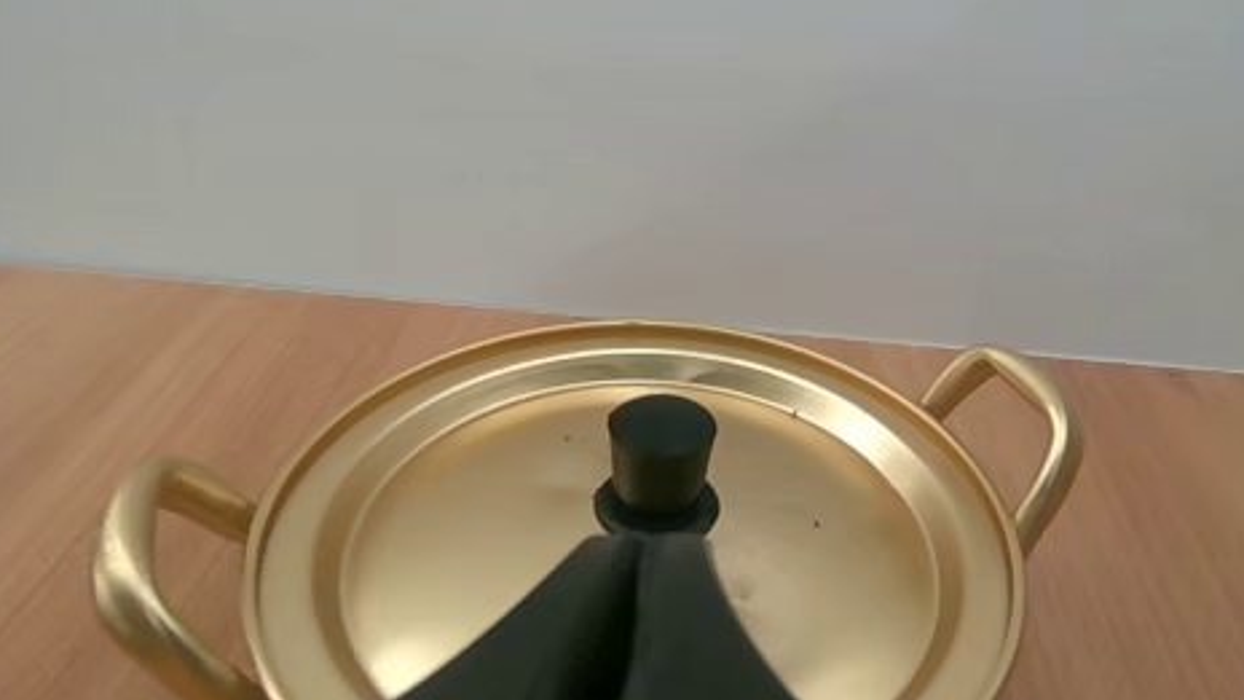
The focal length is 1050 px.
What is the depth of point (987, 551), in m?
0.23
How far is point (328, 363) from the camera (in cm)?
39.8
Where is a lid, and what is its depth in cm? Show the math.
Position in the image: (861, 537)
Opposite edges: (258, 518), (1020, 566)
Size in pixels = √((1020 - 258)² + (566 - 518)²) = 764 px
Real size ≈ 16.5 cm
Depth = focal length · real size / size in pixels = 1050 · 16.5 / 764 = 22.7 cm
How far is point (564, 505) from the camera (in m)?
0.24
